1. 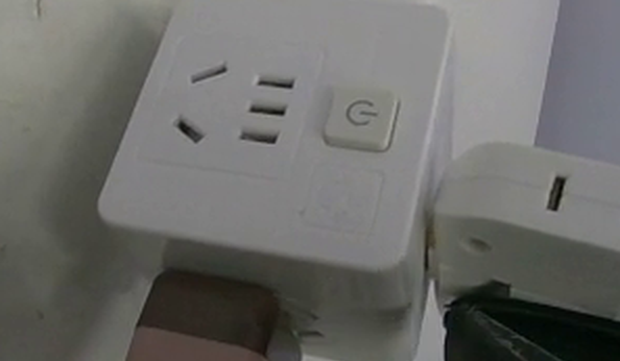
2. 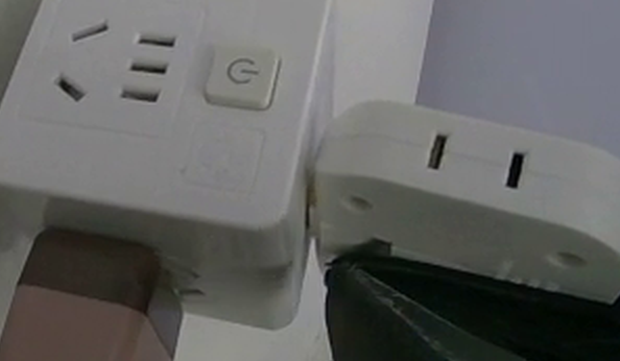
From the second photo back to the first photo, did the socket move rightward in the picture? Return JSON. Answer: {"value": "yes"}
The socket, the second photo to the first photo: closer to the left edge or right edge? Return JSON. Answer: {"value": "right edge"}
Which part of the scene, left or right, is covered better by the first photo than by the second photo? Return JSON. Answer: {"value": "left"}
